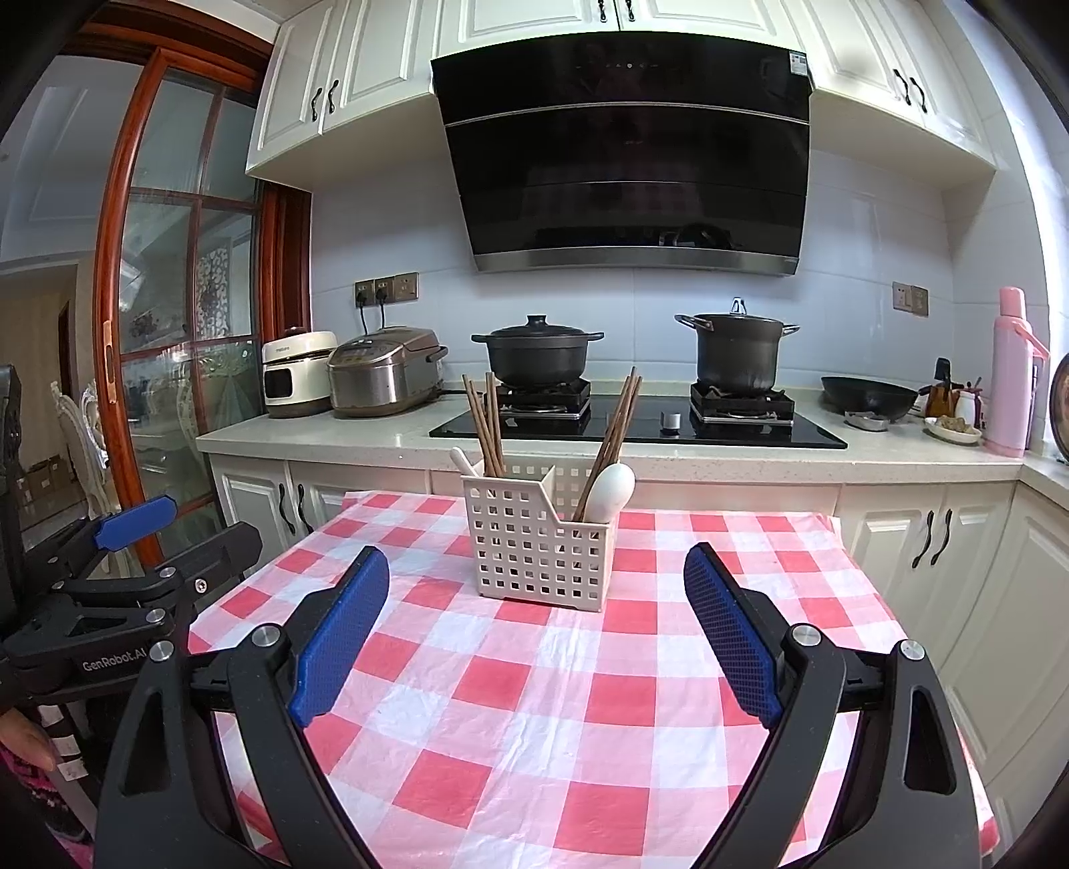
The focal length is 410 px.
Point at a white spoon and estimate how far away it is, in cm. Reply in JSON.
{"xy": [614, 486], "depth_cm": 36.2}
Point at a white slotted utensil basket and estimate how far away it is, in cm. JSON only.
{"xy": [528, 553], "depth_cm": 40.7}
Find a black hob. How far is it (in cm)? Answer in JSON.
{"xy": [803, 432], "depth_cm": 69.6}
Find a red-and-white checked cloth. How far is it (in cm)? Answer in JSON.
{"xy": [488, 731], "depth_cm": 26.2}
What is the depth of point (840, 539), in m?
0.551
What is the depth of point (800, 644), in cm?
6.9
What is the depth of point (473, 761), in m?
0.233
